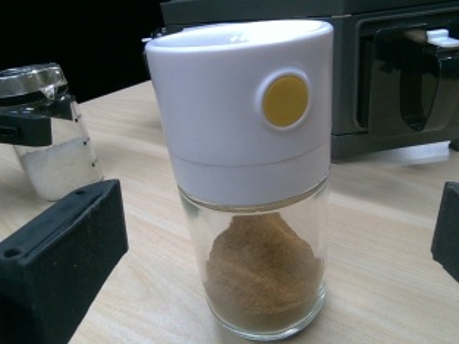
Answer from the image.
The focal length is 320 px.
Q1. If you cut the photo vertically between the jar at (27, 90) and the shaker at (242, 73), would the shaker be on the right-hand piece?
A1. Yes.

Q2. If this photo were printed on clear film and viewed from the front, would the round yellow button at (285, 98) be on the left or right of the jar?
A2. Right.

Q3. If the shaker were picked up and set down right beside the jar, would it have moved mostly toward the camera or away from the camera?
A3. Away from the camera.

